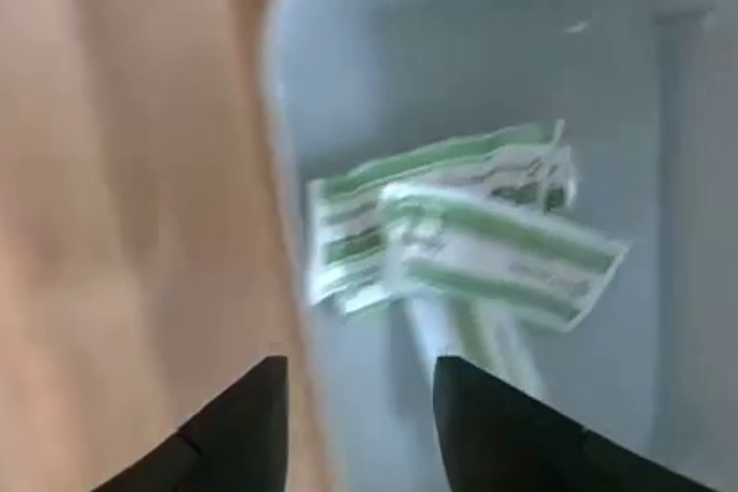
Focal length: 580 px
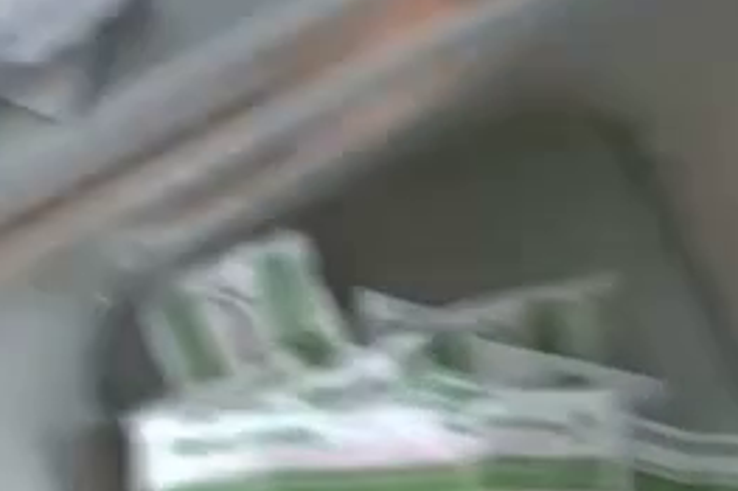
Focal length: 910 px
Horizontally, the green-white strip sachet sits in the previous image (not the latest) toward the right.
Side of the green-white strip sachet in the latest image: left.
